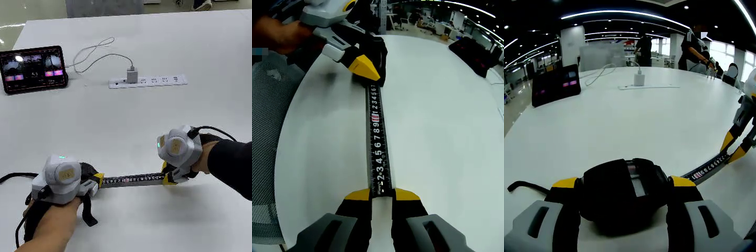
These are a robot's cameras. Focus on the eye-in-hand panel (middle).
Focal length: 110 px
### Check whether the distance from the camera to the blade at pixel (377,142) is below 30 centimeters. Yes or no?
yes

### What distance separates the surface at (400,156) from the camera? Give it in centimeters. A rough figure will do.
14 centimeters

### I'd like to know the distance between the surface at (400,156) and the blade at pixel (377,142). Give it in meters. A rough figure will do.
0.04 meters

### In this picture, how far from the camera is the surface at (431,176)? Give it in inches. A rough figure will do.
5 inches

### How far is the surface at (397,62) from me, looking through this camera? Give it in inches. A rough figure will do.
9 inches

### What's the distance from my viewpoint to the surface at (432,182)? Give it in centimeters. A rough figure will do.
12 centimeters

